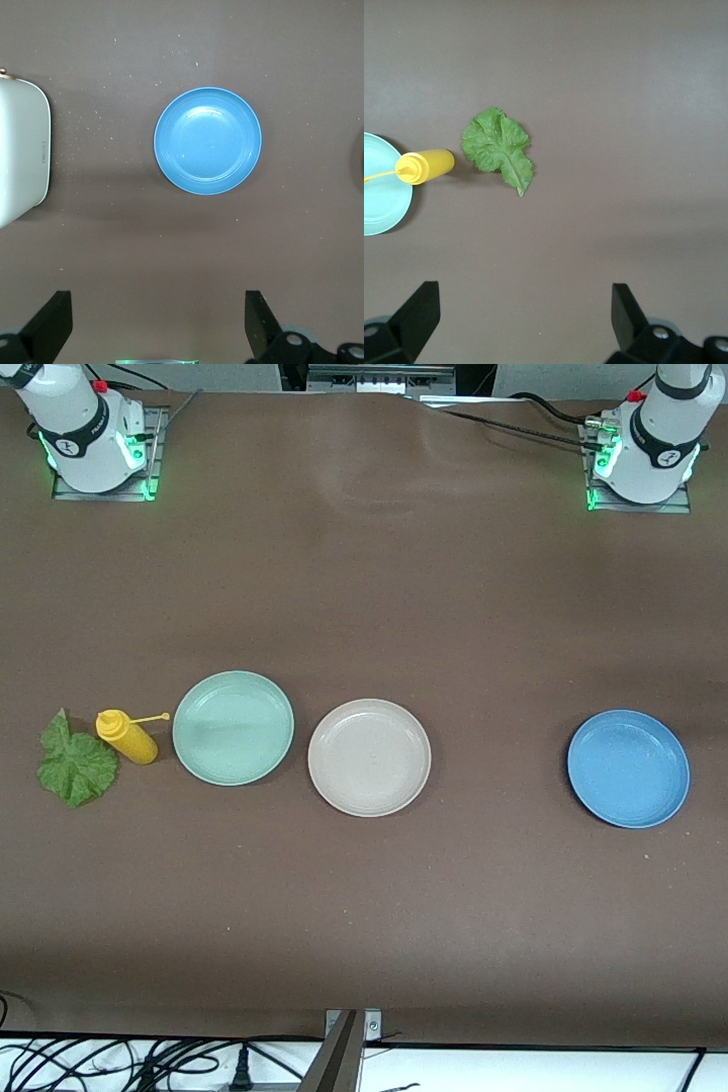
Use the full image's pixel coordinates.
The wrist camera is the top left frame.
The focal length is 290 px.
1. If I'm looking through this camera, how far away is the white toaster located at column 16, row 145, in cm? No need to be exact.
41
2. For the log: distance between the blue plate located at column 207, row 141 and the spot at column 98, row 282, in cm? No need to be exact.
37
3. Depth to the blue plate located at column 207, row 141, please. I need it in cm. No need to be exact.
56
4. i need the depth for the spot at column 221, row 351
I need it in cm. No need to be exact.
69
